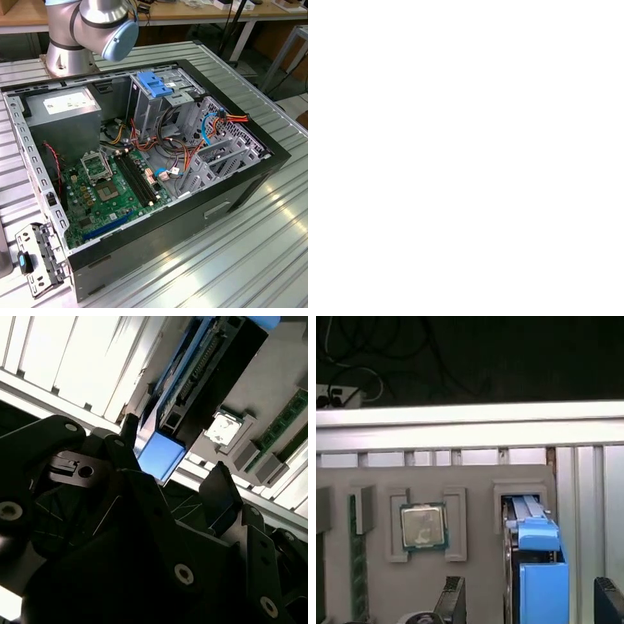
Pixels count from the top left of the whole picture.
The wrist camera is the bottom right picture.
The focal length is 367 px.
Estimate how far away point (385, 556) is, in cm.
29.4
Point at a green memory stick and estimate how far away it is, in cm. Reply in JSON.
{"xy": [359, 554], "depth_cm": 28.8}
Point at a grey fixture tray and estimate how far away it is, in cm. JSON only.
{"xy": [471, 482], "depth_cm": 30.0}
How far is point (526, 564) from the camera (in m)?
0.15
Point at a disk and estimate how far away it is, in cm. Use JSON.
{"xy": [538, 574], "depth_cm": 14.9}
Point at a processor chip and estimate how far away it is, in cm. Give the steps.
Pixel: (422, 527)
Opposite edges: (401, 528), (446, 525)
Size in pixels = sqrt((446 - 401)**2 + (528 - 525)**2) = 45 px
True size ~ 3.5 cm
Distance = focal length * true size / size in pixels = 367 * 3.5 / 45 = 28.5 cm
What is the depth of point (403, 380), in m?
1.14
